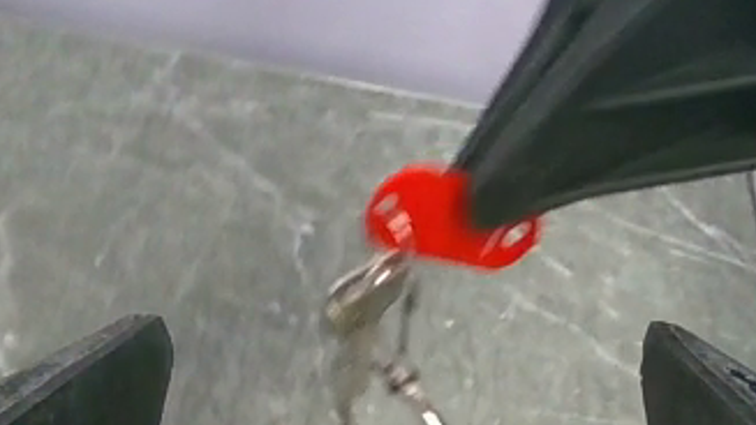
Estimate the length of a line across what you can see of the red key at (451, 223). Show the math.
Real size ≈ 2.1 cm
Edges: (444, 262), (462, 174)
Size in the image = √((462 - 444)² + (262 - 174)²) = 90 px
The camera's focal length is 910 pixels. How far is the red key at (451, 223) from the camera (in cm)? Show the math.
Depth = focal length × real size / size in the image = 910 × 2.1 / 90 = 21.2 cm
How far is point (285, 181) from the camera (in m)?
0.644
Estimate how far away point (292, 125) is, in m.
0.701
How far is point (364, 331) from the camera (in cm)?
21.8
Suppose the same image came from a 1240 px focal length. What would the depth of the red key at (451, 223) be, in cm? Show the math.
Depth = focal length × real size / size in the image = 1240 × 2.1 / 90 = 28.9 cm
